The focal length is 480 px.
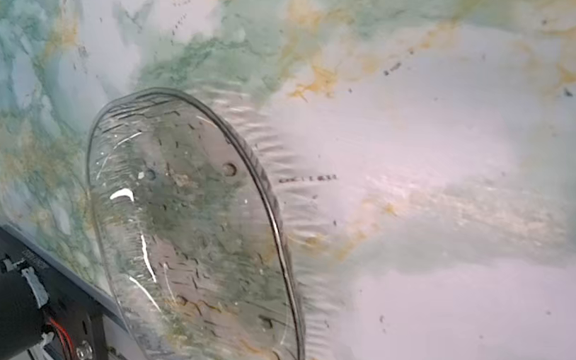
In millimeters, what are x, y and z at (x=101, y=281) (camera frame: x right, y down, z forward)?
(-131, 66, 327)

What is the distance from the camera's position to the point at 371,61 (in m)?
0.147

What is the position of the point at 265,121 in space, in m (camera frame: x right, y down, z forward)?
(-0.009, -0.022, 0.183)

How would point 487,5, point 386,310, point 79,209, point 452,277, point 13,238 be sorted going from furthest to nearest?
point 13,238 > point 79,209 > point 386,310 > point 452,277 > point 487,5

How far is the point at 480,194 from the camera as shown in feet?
0.456

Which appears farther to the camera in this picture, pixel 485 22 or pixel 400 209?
pixel 400 209

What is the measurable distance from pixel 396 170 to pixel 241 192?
0.241 ft

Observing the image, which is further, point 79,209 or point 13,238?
point 13,238

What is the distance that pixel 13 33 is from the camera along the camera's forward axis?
0.315 metres

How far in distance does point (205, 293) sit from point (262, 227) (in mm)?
62

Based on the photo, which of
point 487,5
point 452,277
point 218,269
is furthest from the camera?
point 218,269

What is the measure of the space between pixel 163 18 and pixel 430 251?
14.2cm

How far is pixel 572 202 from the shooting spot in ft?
0.411

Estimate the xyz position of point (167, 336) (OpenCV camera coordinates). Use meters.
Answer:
(-0.071, 0.084, 0.278)

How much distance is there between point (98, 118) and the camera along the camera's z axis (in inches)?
10.38

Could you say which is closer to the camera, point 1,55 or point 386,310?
point 386,310

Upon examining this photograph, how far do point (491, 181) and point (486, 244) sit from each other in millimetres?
18

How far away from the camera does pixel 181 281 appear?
0.833 ft

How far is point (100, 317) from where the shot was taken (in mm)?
339

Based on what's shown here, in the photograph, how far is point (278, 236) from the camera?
0.193 meters

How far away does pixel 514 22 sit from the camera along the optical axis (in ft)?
0.395

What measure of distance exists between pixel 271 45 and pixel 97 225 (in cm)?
19.3

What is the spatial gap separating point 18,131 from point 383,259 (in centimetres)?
31.6
